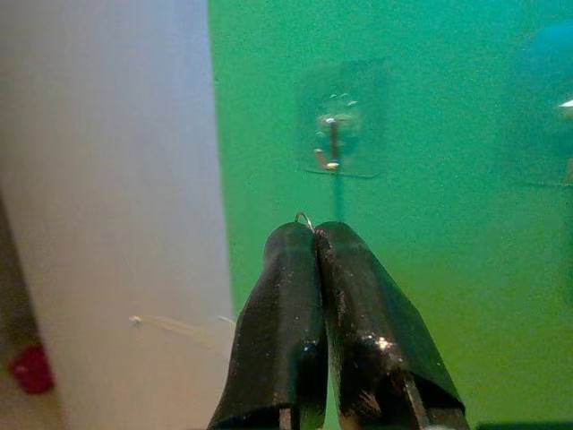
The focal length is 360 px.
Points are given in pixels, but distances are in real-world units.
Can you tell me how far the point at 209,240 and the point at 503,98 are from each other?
0.222 m

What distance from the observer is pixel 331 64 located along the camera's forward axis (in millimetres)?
175

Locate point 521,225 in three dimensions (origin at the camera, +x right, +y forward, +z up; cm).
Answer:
(8.8, 13.6, -0.5)

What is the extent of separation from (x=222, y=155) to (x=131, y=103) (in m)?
0.134

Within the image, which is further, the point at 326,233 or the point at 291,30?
the point at 291,30

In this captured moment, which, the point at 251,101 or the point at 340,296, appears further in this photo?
the point at 251,101

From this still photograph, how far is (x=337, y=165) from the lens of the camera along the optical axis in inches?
7.20

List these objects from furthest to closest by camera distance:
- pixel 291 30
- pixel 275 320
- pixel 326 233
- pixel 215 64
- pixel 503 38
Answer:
pixel 215 64, pixel 291 30, pixel 503 38, pixel 326 233, pixel 275 320

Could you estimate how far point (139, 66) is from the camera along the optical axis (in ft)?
0.993

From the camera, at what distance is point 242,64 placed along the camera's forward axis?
0.716ft

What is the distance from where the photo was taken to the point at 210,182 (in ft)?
0.892

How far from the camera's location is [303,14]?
18.1 centimetres

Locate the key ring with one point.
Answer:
(305,218)

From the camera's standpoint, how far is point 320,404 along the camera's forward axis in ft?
0.213

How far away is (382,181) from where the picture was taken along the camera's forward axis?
0.550ft

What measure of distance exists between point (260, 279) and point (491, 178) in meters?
0.108

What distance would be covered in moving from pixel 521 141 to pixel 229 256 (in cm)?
20.2

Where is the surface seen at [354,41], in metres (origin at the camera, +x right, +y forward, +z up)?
(0.031, 0.165, 0.077)
